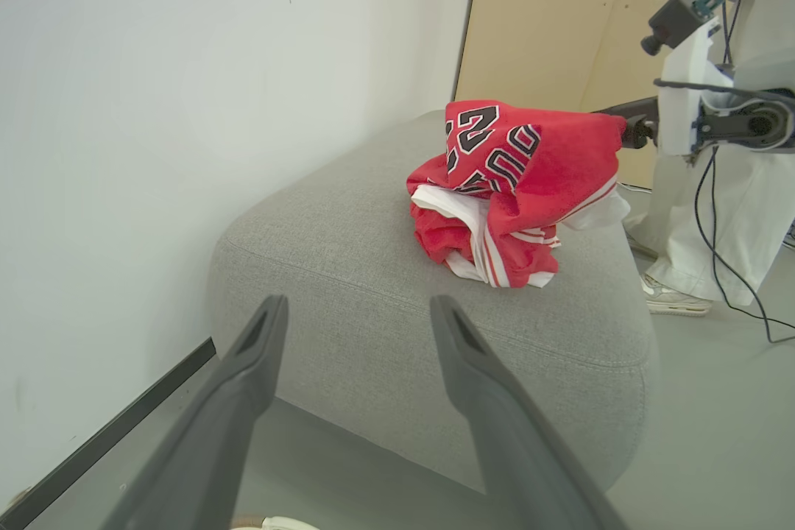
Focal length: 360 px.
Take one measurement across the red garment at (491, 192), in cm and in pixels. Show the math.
True size ~ 22.9 cm
Edge pixels: (407, 182), (626, 209)
Size in pixels = sqrt((626 - 407)**2 + (209 - 182)**2) = 221 px
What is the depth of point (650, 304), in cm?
86.4
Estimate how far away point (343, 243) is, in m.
0.411
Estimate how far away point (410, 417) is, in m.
0.387
